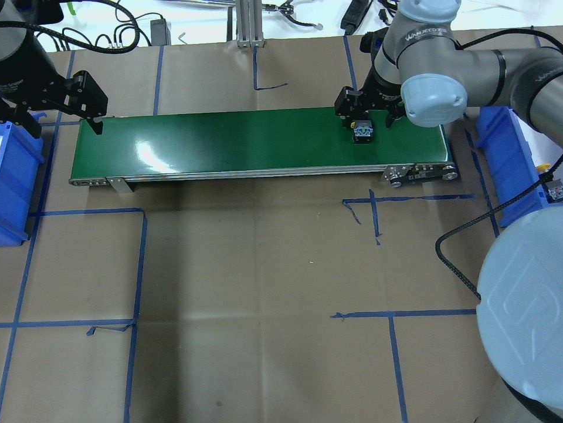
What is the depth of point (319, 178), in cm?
90.2
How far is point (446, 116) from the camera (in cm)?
54.6
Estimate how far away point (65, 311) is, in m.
0.808
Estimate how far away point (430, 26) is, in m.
0.546
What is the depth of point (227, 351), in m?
0.765
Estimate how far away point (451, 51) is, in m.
0.535
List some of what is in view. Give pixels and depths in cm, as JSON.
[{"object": "black power adapter", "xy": [160, 33], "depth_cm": 120.8}]
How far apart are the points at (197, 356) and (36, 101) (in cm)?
50.8
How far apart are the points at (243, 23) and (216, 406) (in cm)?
84.8
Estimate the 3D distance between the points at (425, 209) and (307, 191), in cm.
24.9
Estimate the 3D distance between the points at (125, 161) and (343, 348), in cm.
57.5
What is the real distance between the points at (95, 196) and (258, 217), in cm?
37.0
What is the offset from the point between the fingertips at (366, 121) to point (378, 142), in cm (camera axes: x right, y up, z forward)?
2.9, -4.1, 1.1
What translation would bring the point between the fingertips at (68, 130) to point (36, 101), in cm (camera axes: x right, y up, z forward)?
-0.7, 2.1, -7.8
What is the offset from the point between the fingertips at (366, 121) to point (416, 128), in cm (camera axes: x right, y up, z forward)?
11.0, -1.1, 1.7
